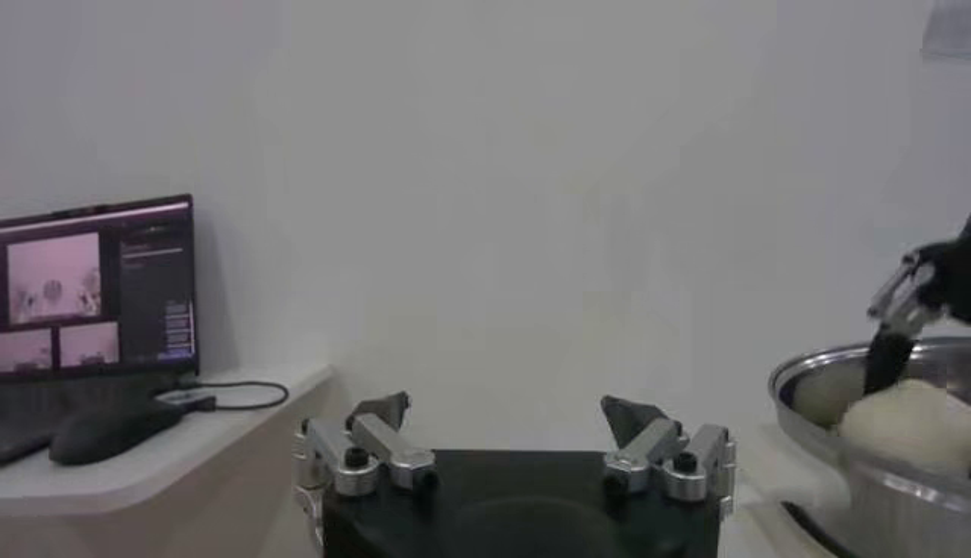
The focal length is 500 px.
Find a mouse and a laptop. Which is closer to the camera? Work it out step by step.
Mouse: at (99, 432), depth: about 42.9 cm
Laptop: at (99, 325), depth: about 69.2 cm
Depths: 42.9 < 69.2
Answer: mouse
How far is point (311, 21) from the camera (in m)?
0.659
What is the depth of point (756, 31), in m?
0.577
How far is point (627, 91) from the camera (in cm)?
60.6
